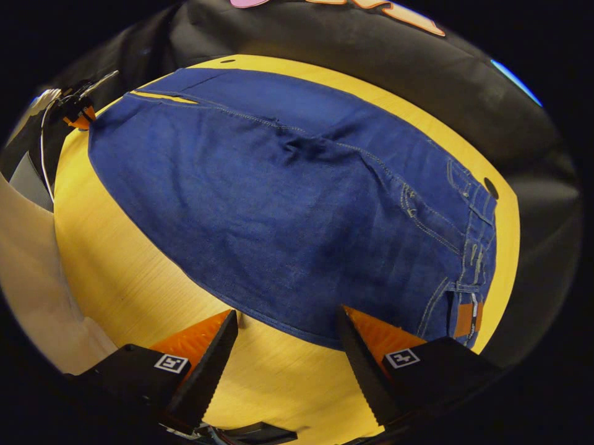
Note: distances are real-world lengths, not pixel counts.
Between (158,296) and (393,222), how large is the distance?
235 millimetres

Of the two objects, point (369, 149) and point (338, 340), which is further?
point (369, 149)

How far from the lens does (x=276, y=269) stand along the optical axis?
0.513 feet

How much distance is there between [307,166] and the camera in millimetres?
198

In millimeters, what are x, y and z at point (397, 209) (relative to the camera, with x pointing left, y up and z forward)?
(-98, 14, 177)

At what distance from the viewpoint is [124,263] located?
5.85 inches

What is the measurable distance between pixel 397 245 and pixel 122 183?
327 mm

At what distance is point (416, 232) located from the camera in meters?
0.168

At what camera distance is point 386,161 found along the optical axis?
20.7 centimetres

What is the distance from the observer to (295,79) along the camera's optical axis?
301mm

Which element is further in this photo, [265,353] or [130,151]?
[130,151]

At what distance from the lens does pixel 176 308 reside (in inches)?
5.48

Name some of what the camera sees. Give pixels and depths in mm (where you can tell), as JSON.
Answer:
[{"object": "yellow wooden table", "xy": [138, 290], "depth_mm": 140}, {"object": "dark blue denim jeans", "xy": [286, 204], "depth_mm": 181}, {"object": "pale sleeve", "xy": [31, 278]}, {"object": "waist", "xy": [474, 247]}]

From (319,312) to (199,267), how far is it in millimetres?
109

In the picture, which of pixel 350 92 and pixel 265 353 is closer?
pixel 265 353

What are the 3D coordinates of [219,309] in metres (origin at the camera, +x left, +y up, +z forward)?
(0.064, -0.083, 0.144)

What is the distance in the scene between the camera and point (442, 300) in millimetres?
139

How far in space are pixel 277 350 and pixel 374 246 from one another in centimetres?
13.0
